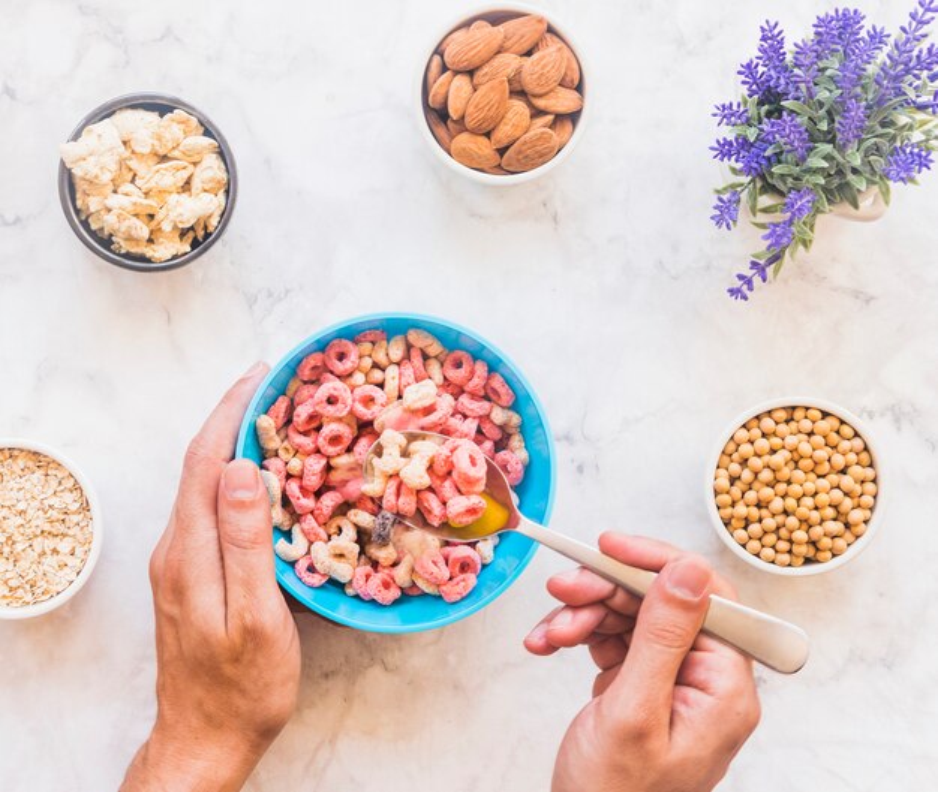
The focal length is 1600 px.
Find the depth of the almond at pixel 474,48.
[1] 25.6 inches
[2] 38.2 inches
[1]
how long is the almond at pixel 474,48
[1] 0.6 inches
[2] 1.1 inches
[2]
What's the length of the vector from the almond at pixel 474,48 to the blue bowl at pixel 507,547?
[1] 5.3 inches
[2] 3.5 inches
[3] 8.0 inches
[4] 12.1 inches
[3]
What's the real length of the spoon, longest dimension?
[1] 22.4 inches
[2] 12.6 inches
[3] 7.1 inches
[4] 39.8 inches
[3]
